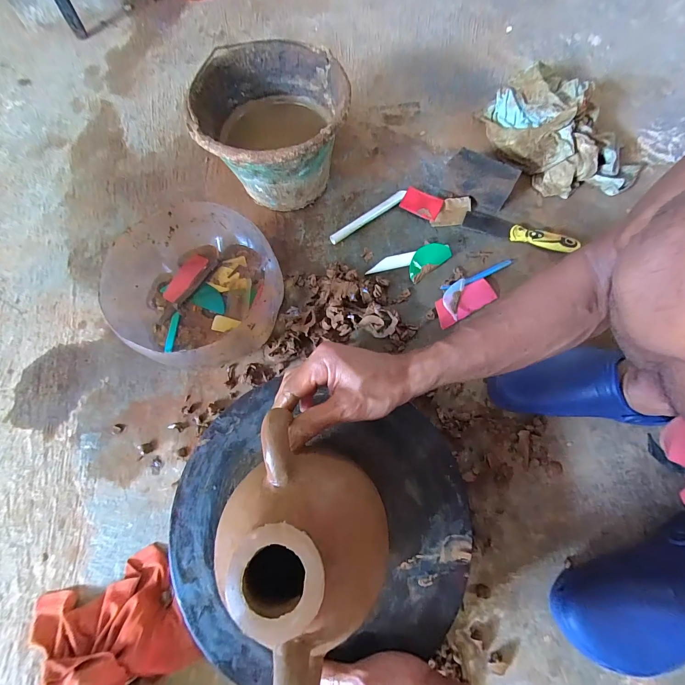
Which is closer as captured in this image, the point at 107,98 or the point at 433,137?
the point at 433,137

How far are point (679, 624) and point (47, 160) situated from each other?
128.9cm

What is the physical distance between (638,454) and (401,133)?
70.0cm

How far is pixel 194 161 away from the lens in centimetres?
70.7

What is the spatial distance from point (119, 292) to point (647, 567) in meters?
0.783

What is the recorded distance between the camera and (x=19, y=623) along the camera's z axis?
1.426ft

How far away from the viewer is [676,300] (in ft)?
0.457

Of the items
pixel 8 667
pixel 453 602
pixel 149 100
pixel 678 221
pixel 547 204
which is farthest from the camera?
pixel 149 100

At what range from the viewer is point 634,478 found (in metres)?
0.454

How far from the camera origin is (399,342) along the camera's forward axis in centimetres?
52.5

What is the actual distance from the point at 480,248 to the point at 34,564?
0.839m

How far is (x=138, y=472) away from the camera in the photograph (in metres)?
0.490

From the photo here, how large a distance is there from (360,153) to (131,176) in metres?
0.489

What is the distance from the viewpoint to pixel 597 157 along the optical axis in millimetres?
555

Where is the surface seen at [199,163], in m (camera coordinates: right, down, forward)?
(-0.309, -0.389, 0.706)

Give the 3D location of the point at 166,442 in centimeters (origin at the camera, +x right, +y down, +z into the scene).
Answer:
(-27.1, 15.4, 50.1)

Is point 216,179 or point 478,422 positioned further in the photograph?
point 216,179

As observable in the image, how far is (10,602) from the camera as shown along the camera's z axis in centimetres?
44.3

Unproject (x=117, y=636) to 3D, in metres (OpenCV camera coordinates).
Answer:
(-0.273, 0.358, 0.396)

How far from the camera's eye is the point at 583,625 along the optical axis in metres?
0.372

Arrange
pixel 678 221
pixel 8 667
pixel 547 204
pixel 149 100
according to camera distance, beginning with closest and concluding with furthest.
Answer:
1. pixel 678 221
2. pixel 8 667
3. pixel 547 204
4. pixel 149 100

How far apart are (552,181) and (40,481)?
981mm
